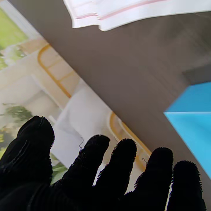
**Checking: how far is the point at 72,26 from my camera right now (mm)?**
~329 millimeters

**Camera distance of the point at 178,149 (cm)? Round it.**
~37 centimeters

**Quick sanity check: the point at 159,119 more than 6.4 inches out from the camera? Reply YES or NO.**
YES

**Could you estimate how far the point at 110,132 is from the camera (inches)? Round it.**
~18 inches

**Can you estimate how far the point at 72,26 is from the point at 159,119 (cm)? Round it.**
~26 centimeters

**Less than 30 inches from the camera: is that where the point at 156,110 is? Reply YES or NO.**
YES

